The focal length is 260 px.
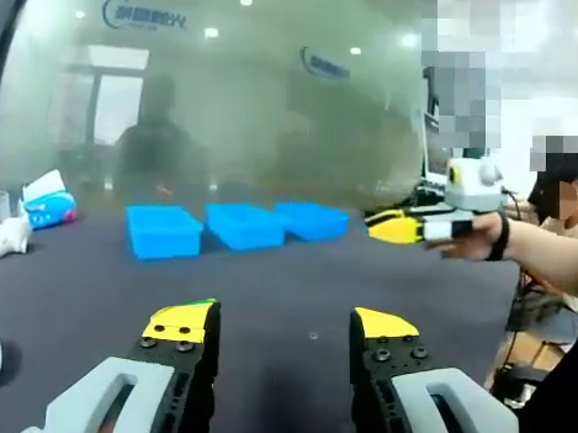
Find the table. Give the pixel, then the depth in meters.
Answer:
(314,337), 0.253 meters

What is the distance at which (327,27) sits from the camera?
0.767 metres

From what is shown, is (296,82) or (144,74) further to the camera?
(296,82)

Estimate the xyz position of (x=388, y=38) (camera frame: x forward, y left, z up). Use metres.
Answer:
(0.966, -0.478, 0.832)

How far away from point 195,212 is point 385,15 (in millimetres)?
1209

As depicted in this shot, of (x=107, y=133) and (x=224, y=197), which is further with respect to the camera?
(x=224, y=197)

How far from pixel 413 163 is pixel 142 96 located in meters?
1.298

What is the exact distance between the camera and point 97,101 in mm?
457

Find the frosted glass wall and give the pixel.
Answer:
(207, 70)

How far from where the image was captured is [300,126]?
2.671ft

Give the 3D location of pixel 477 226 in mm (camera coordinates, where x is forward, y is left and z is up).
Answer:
(255, -226, -16)

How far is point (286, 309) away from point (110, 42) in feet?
2.285

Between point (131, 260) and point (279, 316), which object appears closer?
point (279, 316)

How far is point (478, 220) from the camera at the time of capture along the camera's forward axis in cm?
25.3

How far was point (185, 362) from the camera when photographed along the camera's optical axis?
65 mm

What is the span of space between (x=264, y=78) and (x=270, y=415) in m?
0.780

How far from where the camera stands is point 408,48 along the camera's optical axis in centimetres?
107.3

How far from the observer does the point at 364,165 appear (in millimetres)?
1045

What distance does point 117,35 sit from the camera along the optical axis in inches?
16.70
